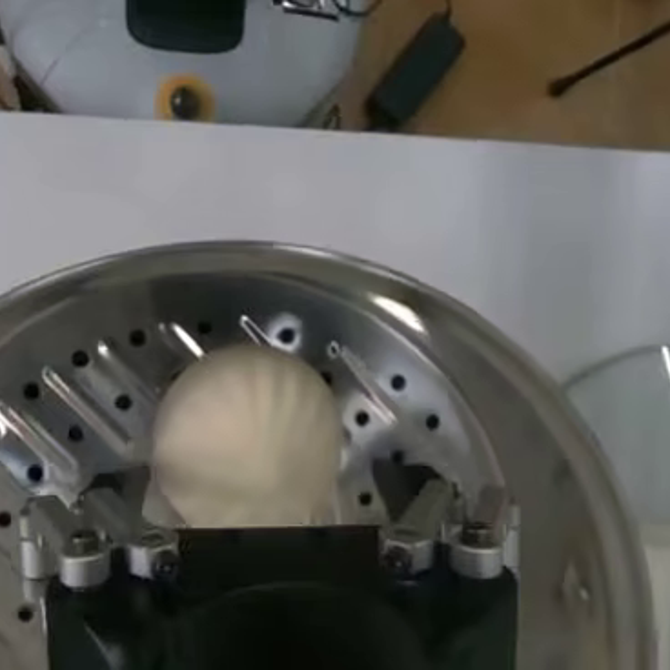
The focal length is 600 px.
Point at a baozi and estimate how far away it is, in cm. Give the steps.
Location: (248, 437)
Edges: (153, 435), (343, 435)
Apparent span = 343 − 153 = 190 px
Actual span ≈ 7.1 cm
Distance = focal length × actual span / apparent span = 600 × 7.1 / 190 = 22.4 cm
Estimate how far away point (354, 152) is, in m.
0.407
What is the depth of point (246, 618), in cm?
12.9
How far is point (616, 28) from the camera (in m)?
1.225
